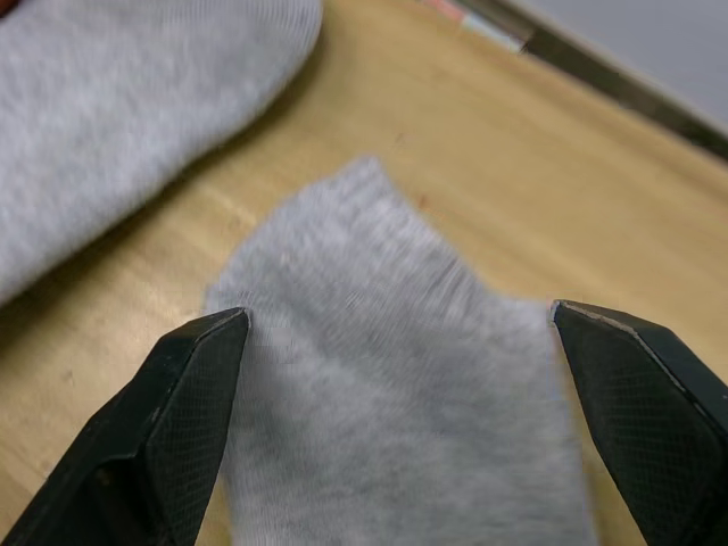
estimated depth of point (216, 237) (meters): 0.12
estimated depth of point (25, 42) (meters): 0.12
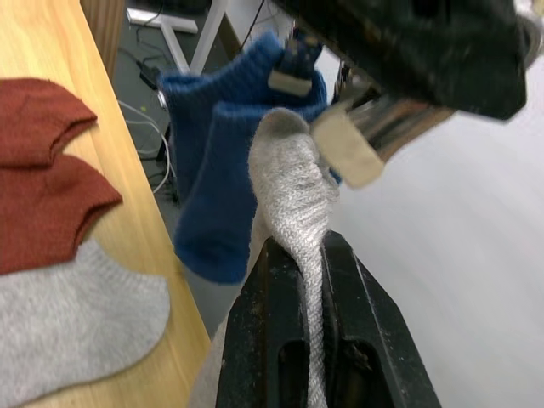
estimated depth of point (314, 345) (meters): 0.07
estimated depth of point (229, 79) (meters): 0.14
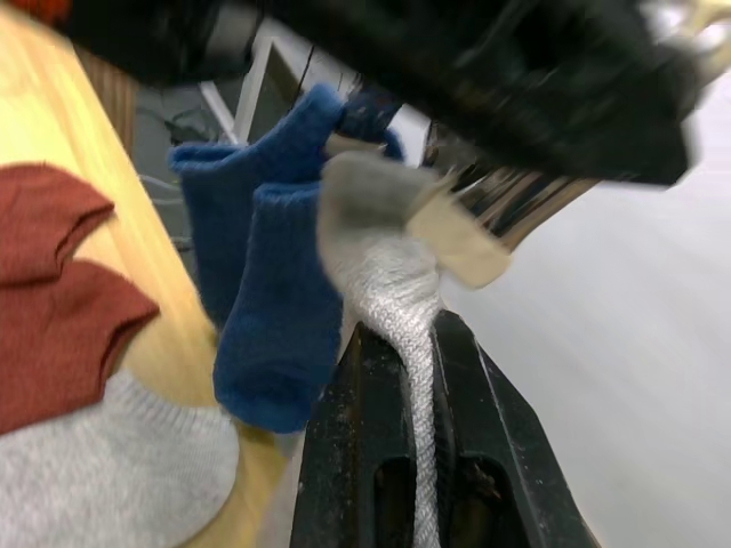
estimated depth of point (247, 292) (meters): 0.16
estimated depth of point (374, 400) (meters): 0.06
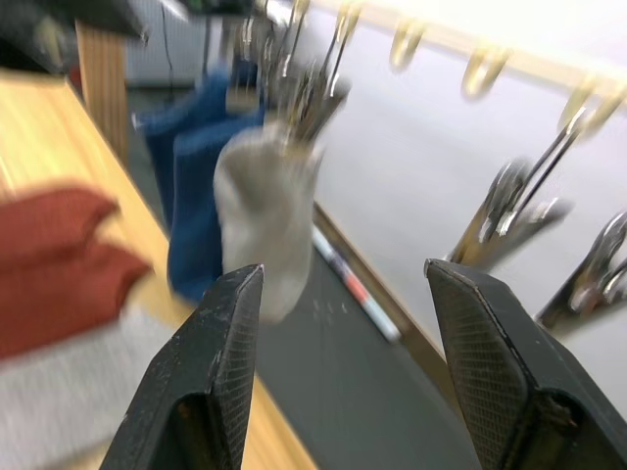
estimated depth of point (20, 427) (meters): 0.23
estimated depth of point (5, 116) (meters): 0.42
